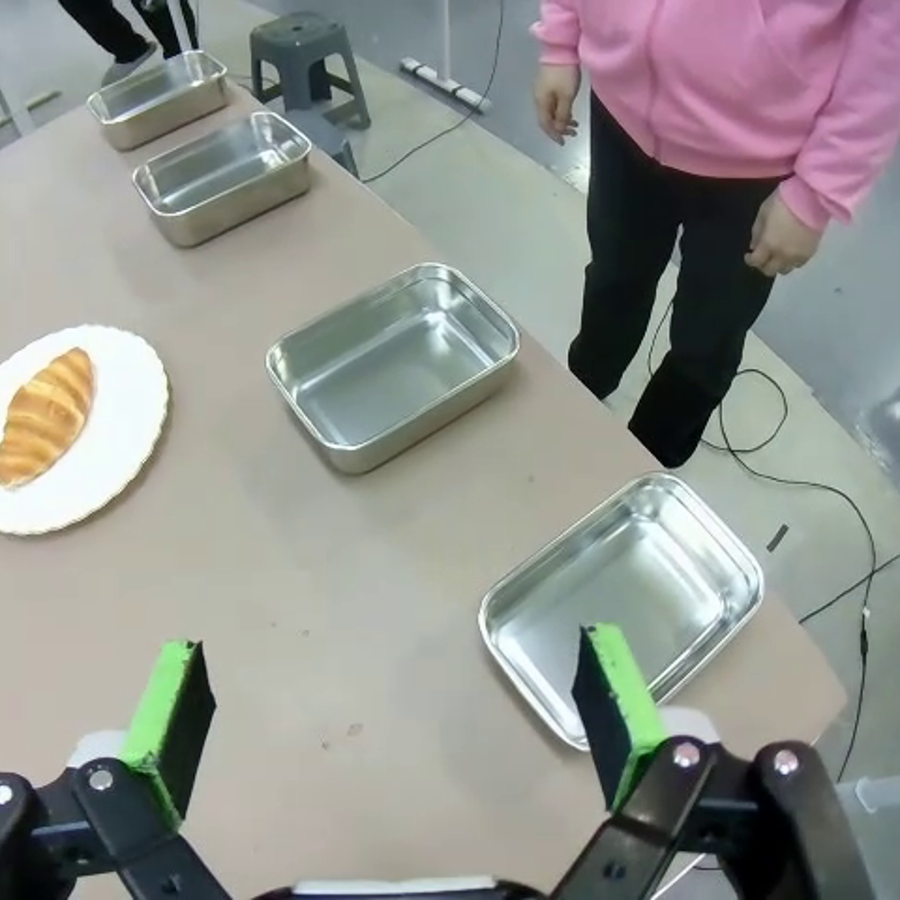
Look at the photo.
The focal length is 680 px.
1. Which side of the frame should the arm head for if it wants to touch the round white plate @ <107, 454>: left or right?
left
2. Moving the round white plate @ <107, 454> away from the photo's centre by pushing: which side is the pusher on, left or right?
right
